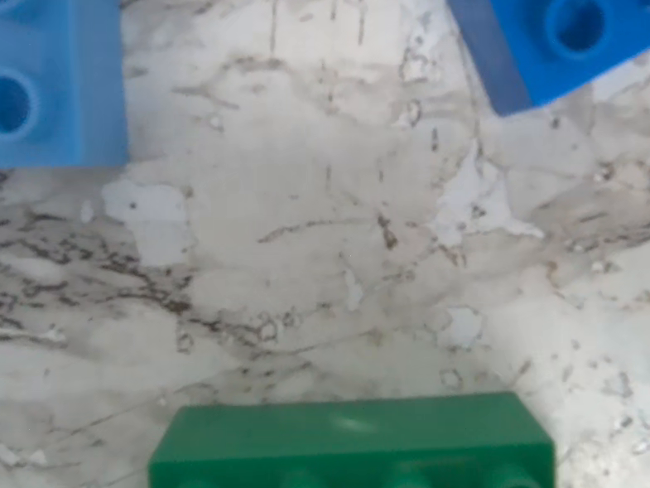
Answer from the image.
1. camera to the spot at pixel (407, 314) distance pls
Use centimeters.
Close to 10.5 centimeters.
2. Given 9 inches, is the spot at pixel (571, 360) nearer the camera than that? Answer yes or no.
yes
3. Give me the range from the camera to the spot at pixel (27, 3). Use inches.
Estimated at 3.0 inches.
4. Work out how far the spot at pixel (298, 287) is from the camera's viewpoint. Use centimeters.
The spot at pixel (298, 287) sits about 10.4 centimeters away.
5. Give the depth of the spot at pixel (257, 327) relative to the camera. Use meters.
Approximately 0.105 meters.
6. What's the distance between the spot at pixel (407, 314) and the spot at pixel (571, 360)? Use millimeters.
It comes to 32 millimeters.
